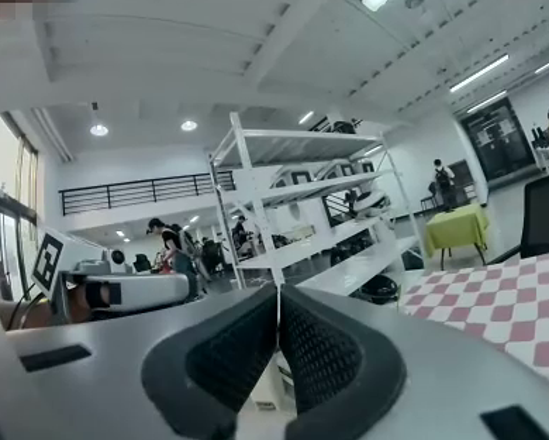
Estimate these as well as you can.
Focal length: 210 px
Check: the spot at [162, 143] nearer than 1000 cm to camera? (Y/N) Y
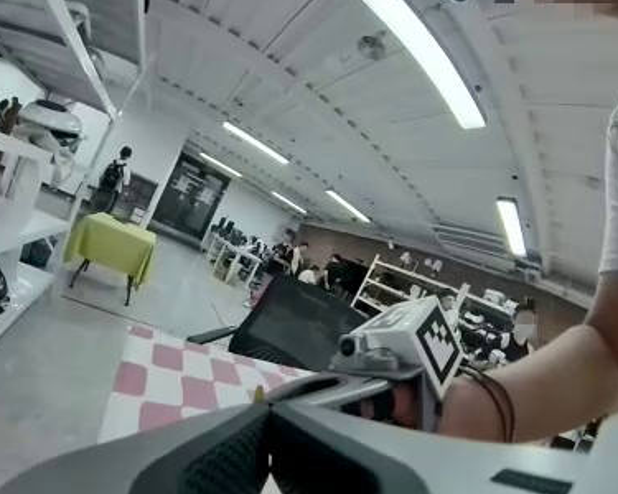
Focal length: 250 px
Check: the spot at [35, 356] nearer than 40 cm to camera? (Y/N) N
